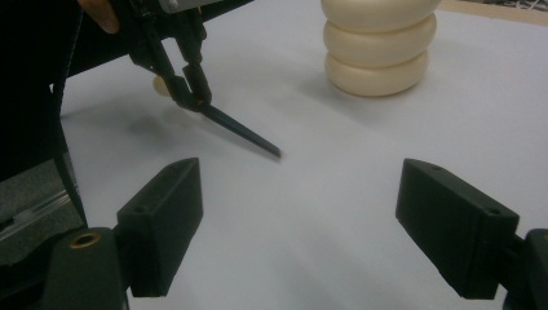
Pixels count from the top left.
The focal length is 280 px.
Q: Estimate the camera's range to the spot at pixel (486, 158). Measure in centimetres.
A: Approx. 20.5 centimetres
Q: Going by depth from the camera, is the spot at pixel (250, 180) the nearer one relative to the spot at pixel (158, 216)? (yes/no)
A: No
Q: From the camera, how far is the spot at pixel (275, 280) in centimetres?
A: Approx. 16.9 centimetres
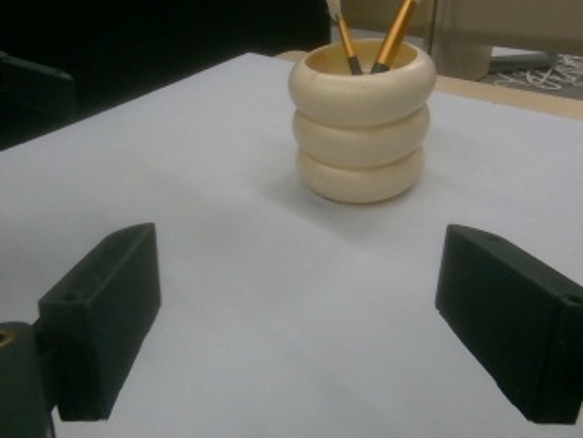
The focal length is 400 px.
Q: Estimate the camera's range to the spot at pixel (543, 183). Measure in centimetres.
A: Approx. 31.3 centimetres
Q: Going by depth from the camera, is the spot at pixel (279, 287) the nearer one relative to the spot at pixel (458, 371)? (yes/no)
A: No
Q: From the camera, how far is the spot at pixel (461, 119) in centimetres?
A: Approx. 40.7 centimetres
